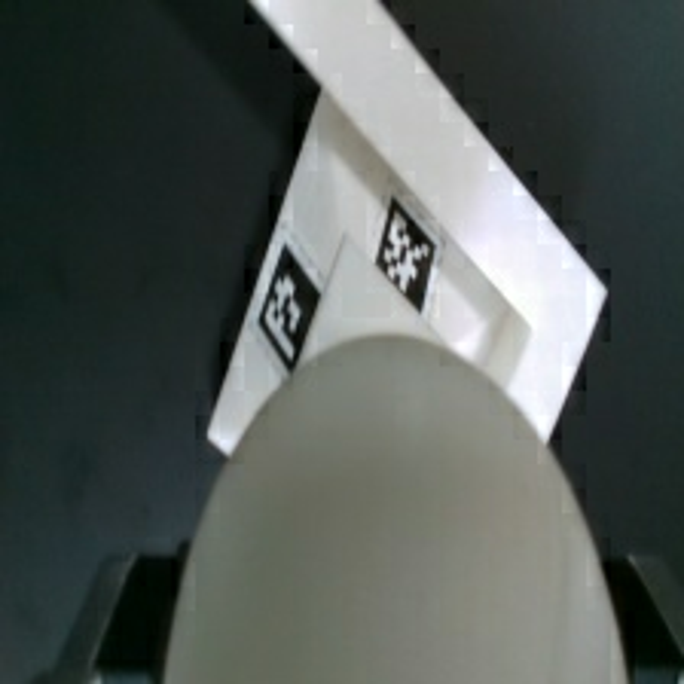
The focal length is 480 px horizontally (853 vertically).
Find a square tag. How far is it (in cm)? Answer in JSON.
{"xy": [407, 251], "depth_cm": 17.6}
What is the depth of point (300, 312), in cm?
17.1
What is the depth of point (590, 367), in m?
0.207
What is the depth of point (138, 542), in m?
0.200
